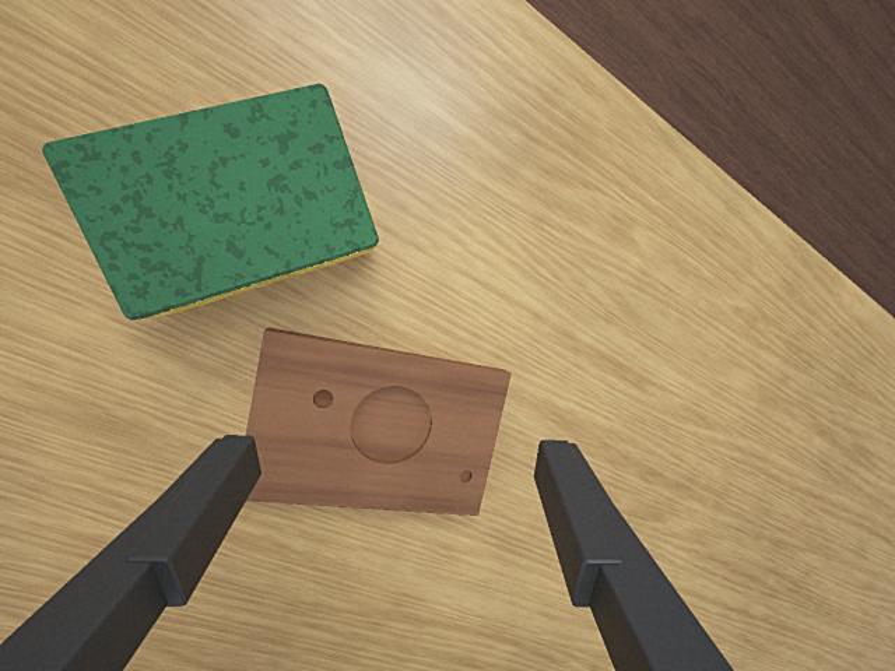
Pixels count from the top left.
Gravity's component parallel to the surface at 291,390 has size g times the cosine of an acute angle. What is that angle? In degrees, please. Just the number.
90
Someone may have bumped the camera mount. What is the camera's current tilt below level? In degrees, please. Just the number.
74
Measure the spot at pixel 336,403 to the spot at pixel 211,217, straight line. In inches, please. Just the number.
4
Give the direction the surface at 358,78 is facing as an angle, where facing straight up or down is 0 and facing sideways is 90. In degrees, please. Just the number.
0
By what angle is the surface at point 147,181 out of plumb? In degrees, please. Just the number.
90
